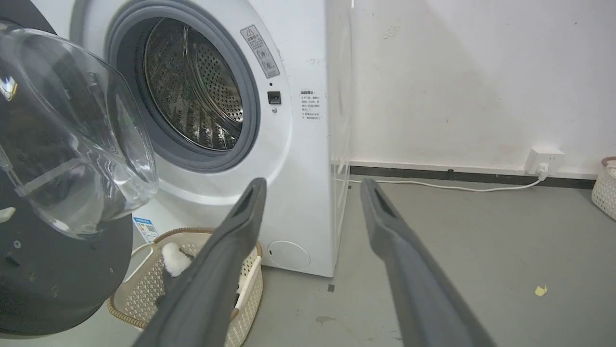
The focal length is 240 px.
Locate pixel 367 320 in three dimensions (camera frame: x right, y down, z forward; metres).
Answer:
(0.141, 0.342, 0.534)

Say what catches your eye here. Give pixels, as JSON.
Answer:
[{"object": "door", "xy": [48, 193]}]

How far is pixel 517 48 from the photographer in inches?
26.67

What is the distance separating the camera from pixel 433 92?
79.7 cm

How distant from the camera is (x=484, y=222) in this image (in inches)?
29.55

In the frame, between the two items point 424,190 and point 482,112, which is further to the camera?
point 424,190

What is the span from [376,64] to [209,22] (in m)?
0.60

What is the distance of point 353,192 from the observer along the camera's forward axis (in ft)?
3.09

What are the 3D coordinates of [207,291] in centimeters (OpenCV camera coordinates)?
(-2.6, 3.2, 6.2)

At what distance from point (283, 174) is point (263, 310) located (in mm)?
358

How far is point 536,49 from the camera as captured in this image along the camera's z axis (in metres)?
0.67

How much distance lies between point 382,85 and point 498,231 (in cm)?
59.8

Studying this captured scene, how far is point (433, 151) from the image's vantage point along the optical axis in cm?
90.3

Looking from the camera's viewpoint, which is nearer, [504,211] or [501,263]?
[501,263]

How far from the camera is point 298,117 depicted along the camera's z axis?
0.39 m

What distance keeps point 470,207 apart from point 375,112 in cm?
47.6

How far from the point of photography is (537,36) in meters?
0.65

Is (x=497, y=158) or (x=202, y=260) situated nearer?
(x=202, y=260)
